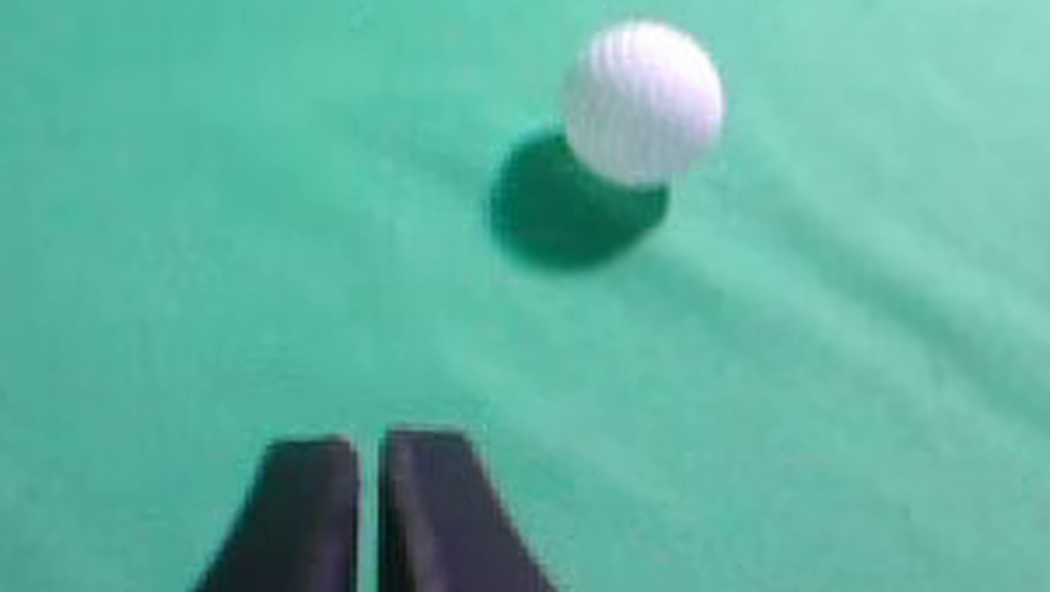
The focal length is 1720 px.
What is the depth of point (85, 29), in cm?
44.7
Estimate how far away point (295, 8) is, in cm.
46.3
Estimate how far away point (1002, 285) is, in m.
0.42
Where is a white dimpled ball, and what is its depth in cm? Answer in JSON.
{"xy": [642, 103], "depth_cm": 40.6}
